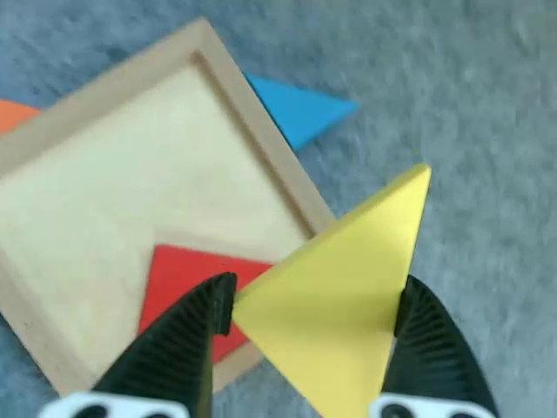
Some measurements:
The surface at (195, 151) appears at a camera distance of 0.154 meters.
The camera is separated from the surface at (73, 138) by 0.149 meters.
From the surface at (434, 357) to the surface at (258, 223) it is 0.086 meters.
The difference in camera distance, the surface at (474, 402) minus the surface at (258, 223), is -0.080 meters.
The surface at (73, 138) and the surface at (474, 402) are 0.152 meters apart.
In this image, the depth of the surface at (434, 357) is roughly 0.089 meters.
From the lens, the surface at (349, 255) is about 0.107 meters away.
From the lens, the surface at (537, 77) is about 0.183 meters away.
